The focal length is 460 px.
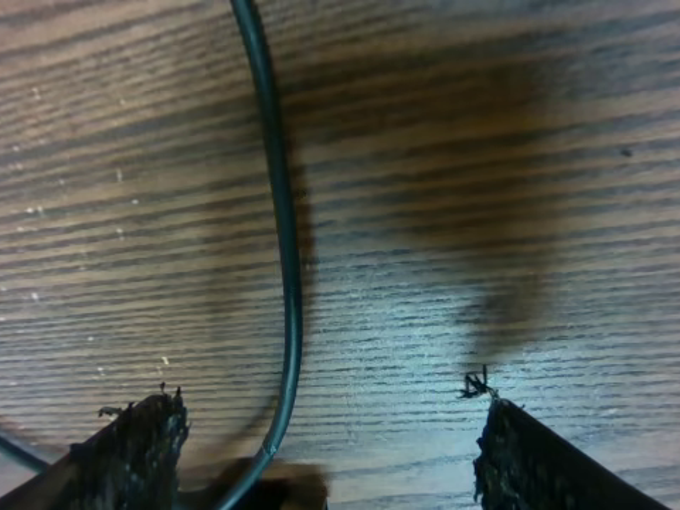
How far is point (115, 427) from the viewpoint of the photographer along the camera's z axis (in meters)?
0.075

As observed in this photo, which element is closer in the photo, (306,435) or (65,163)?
(65,163)

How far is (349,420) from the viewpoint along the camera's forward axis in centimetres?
12.1

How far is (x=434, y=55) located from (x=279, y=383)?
0.085 metres

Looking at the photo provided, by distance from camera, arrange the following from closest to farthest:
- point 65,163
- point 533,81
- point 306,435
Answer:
point 533,81 < point 65,163 < point 306,435

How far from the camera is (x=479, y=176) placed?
0.090 m

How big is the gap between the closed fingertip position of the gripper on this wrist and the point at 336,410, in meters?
0.026

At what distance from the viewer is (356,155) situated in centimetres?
9.3

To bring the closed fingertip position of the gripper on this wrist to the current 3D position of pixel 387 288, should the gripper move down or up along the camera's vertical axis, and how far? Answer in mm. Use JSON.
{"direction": "up", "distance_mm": 27}

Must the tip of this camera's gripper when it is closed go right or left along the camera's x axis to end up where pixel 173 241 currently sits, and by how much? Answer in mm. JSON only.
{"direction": "left", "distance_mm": 38}

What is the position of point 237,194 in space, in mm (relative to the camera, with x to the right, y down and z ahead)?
(-22, -13, 101)

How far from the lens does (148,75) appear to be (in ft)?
0.306

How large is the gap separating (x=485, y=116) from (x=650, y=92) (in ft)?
0.091

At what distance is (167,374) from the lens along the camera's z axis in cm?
12.6

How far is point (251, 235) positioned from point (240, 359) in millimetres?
35

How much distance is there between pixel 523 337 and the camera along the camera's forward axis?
0.103 metres

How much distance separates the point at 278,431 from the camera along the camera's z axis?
0.125m

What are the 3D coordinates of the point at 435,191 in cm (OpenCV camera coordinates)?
(1.9, -1.3, 9.3)

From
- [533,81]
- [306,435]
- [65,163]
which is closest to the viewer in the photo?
[533,81]

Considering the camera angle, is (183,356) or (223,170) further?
(183,356)

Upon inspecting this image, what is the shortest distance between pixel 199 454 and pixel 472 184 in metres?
0.110

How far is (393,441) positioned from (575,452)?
0.196 feet

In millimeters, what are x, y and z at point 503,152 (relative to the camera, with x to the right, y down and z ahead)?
(31, -20, 88)

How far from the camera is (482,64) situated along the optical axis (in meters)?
0.082

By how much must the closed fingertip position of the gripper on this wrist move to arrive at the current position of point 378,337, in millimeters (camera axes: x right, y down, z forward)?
(10, -15, 15)

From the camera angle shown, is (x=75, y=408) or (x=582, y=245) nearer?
(x=582, y=245)

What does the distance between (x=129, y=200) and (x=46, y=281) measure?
38 millimetres
